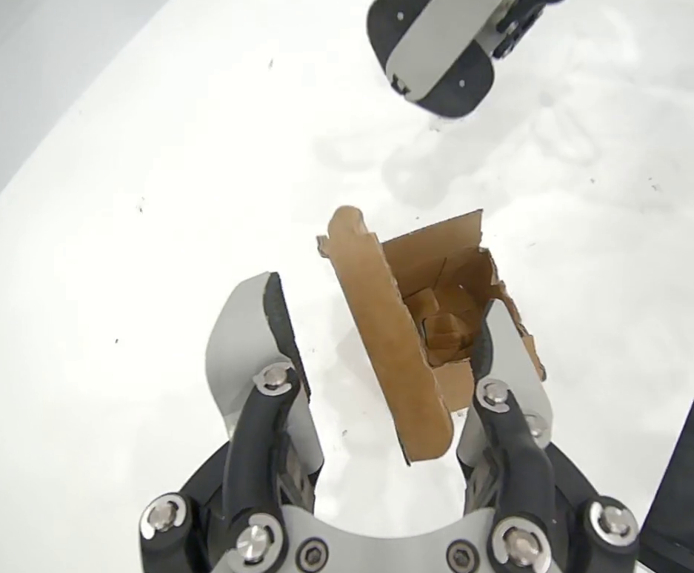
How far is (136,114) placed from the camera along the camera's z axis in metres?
0.343

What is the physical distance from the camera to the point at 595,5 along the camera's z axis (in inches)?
13.07

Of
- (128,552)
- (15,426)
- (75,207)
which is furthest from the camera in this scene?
(75,207)

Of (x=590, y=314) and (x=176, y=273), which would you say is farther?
(x=176, y=273)

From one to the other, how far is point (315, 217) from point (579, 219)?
21.6cm

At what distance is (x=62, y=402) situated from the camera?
0.272m

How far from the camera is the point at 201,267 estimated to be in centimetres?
29.4

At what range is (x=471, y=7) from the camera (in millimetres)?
125

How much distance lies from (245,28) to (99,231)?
0.235 metres

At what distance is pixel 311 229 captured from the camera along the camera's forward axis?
0.964 feet

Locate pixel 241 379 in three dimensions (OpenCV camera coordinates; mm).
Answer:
(-26, 23, 89)

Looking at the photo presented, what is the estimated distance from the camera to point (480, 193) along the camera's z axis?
0.948 ft

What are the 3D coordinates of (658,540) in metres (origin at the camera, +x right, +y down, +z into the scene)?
(0.540, 0.442, 0.506)

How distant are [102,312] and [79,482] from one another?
125 mm

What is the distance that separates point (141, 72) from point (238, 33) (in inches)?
3.93

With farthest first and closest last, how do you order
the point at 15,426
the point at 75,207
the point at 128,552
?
the point at 75,207
the point at 15,426
the point at 128,552

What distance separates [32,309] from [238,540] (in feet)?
1.106

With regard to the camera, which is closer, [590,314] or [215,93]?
[590,314]

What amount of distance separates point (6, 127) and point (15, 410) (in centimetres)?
25.3

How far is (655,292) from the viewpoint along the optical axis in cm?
25.1

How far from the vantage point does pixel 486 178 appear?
292mm

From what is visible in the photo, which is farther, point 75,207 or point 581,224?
point 75,207

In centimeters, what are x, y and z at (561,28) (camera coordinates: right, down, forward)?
(20.8, -25.3, 32.7)
